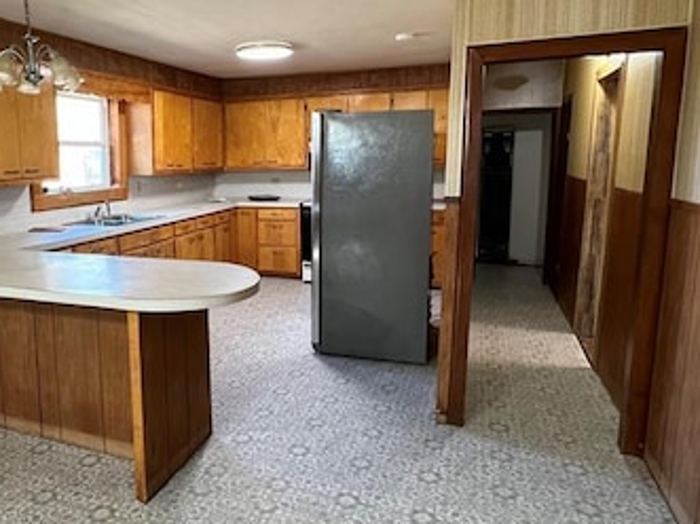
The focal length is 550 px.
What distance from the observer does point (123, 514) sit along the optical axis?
2163 mm

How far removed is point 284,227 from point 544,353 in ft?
10.0

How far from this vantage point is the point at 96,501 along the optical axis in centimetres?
222

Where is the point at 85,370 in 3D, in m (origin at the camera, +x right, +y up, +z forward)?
(-1.33, -0.55, 2.56)

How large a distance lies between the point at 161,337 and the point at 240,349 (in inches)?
71.4

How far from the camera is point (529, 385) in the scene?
3772 mm

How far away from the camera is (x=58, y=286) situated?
220cm

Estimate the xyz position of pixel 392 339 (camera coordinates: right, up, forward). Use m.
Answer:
(0.25, -0.54, 4.06)

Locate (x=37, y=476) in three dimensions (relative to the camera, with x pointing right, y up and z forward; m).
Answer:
(-1.45, -1.00, 2.35)

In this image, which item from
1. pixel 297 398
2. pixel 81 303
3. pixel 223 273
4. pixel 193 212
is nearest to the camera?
pixel 81 303

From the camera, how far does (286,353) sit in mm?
4091

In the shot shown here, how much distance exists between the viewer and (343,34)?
14.2 feet

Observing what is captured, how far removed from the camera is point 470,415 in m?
3.30

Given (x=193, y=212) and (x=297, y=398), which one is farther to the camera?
(x=193, y=212)

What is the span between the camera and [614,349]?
3.68 metres

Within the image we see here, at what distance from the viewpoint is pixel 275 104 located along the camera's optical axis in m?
6.26

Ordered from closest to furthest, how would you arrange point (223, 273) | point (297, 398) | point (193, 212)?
point (223, 273)
point (297, 398)
point (193, 212)

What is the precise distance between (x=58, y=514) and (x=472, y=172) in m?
2.48

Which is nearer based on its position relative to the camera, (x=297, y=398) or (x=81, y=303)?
(x=81, y=303)

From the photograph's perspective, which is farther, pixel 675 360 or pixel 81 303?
pixel 675 360

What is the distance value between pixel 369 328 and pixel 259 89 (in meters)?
3.52

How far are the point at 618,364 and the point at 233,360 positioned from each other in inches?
93.7

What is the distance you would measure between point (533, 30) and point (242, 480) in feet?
8.07
